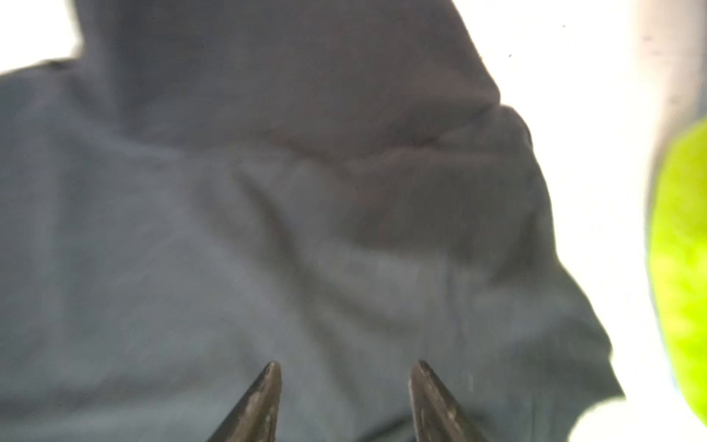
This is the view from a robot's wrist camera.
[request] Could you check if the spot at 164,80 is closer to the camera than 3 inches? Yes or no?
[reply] no
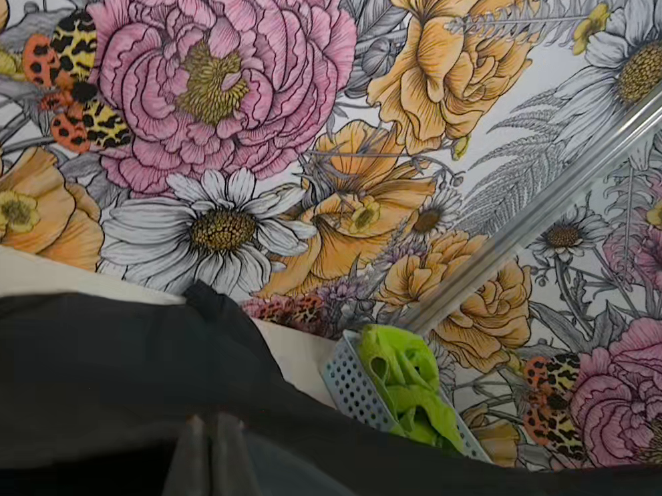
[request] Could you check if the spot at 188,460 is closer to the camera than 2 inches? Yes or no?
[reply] no
